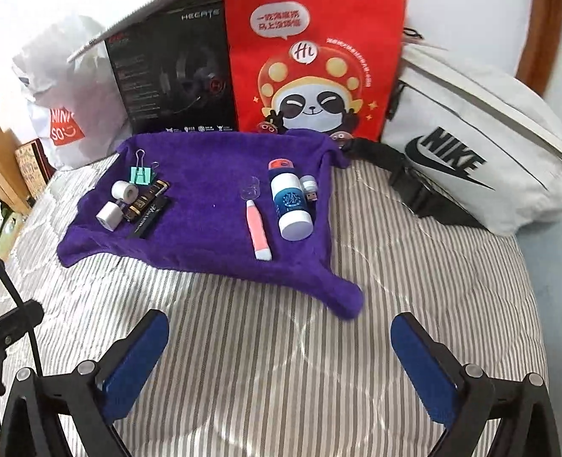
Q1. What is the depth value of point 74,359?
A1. 20.4 centimetres

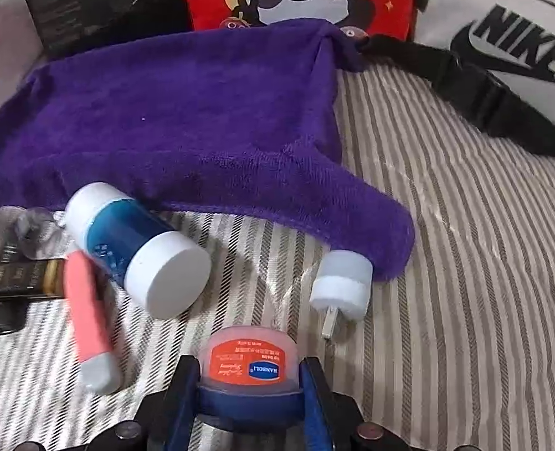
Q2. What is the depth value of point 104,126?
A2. 24.8 centimetres

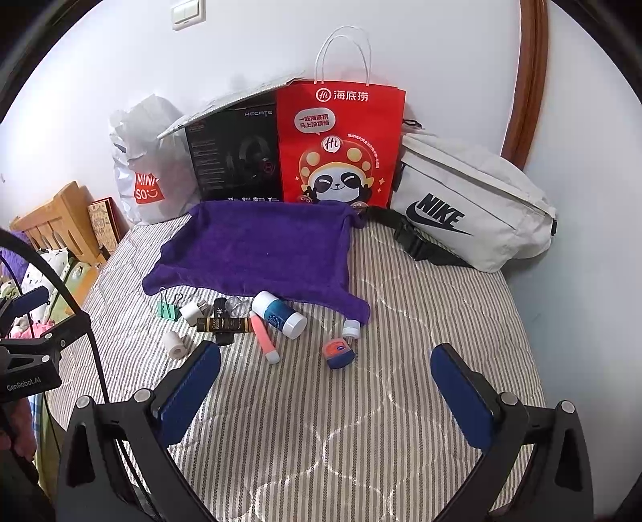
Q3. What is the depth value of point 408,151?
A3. 42.1 centimetres

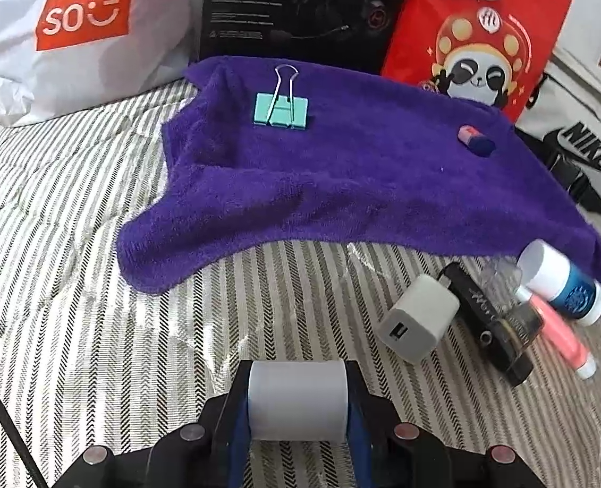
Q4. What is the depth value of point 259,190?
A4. 14.7 centimetres

